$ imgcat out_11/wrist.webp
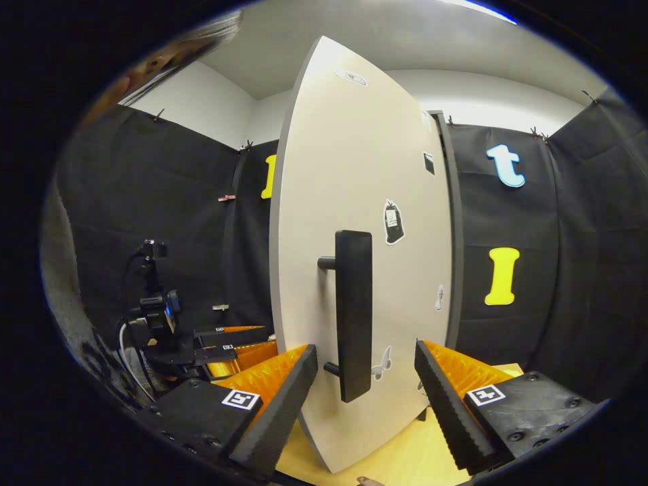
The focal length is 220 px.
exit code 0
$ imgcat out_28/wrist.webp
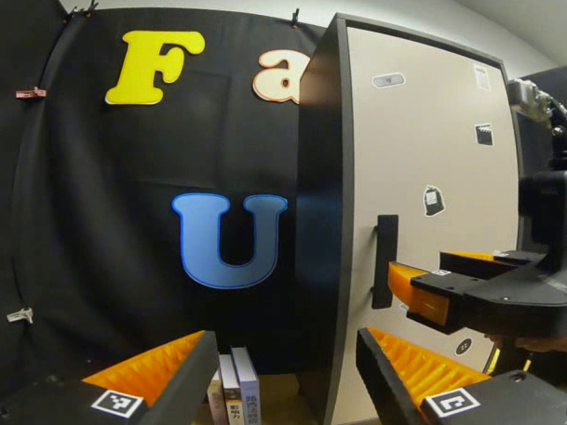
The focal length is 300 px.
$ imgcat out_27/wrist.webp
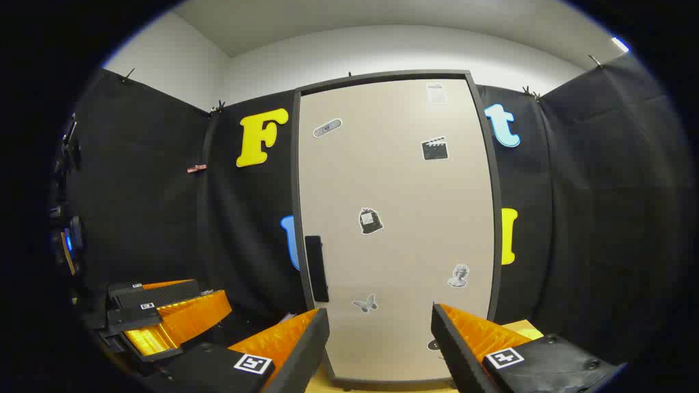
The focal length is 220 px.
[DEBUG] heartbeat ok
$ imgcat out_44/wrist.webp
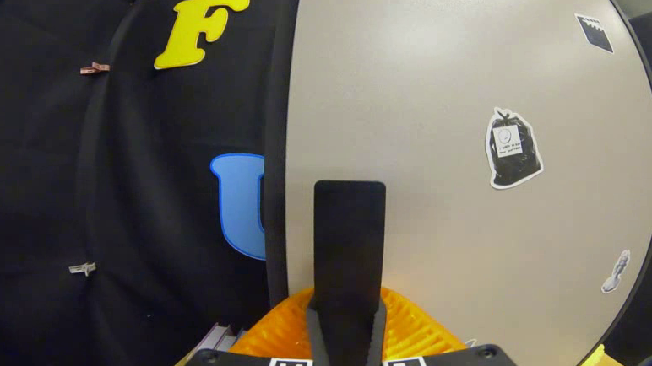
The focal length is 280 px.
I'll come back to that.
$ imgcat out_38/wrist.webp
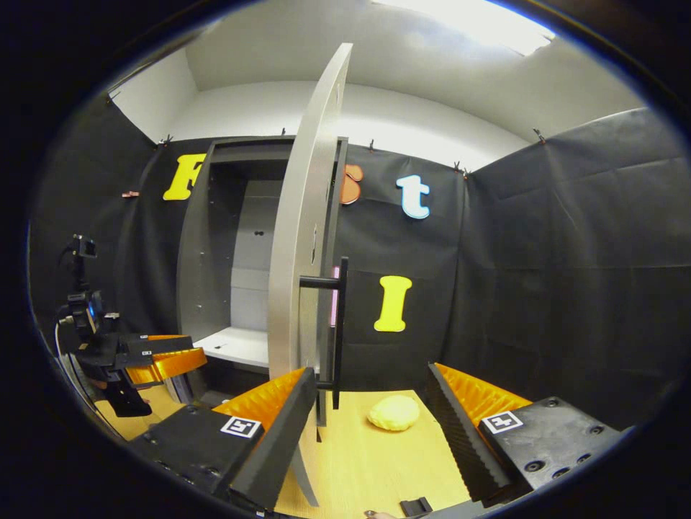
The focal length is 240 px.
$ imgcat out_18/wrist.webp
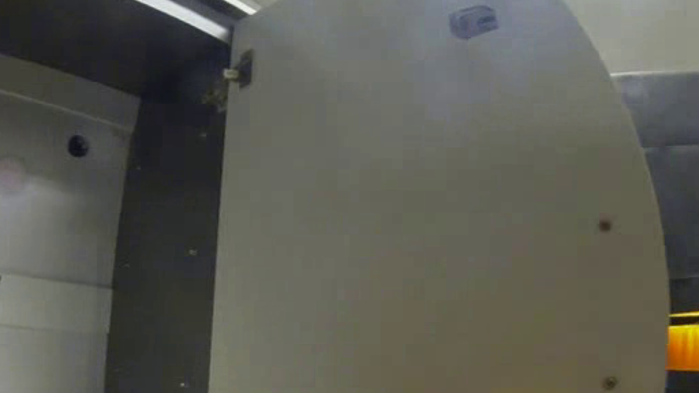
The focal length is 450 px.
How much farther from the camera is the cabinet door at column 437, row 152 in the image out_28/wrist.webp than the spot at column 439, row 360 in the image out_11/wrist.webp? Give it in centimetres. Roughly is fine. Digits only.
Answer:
31
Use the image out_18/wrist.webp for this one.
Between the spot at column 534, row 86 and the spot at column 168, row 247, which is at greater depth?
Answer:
spot at column 168, row 247
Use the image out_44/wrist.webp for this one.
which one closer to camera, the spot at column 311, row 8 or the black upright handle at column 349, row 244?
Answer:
black upright handle at column 349, row 244
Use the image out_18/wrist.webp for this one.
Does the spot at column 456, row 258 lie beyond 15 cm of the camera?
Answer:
Yes.
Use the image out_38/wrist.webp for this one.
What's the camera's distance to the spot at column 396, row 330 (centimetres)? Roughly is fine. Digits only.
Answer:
100
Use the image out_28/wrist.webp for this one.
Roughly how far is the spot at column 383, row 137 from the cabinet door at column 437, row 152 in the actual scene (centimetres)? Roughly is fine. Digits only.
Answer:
10
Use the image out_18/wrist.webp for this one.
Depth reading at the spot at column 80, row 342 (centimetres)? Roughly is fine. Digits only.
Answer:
47
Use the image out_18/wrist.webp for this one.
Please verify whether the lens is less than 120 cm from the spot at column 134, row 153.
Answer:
Yes.
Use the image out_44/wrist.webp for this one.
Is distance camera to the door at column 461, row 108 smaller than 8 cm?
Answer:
No.
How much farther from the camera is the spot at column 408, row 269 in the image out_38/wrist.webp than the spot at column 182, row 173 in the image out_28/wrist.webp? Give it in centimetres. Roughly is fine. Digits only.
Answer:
24
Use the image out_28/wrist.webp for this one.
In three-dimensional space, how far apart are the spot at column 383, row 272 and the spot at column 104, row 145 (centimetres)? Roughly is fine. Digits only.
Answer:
79
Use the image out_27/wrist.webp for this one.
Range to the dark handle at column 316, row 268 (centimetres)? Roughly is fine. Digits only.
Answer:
37
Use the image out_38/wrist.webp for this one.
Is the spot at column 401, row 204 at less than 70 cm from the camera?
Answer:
No.
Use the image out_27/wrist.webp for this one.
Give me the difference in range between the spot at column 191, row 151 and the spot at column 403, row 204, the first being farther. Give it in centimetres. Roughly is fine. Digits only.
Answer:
55
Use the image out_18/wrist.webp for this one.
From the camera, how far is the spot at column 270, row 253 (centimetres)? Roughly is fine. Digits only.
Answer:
35
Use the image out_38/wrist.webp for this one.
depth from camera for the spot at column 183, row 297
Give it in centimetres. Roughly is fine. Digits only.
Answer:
46
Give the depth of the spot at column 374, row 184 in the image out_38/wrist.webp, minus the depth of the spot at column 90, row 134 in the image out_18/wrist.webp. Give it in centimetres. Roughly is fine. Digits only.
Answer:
47
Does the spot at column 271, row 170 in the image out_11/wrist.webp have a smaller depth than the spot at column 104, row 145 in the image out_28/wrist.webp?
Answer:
No.
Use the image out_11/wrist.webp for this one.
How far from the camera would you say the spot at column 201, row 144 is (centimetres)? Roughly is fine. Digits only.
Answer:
102
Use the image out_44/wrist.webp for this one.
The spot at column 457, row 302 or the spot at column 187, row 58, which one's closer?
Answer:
spot at column 457, row 302
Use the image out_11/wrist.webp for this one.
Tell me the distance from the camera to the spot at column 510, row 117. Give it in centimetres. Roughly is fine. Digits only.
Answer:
68
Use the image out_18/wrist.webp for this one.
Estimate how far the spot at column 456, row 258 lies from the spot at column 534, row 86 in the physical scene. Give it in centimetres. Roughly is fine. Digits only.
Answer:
14
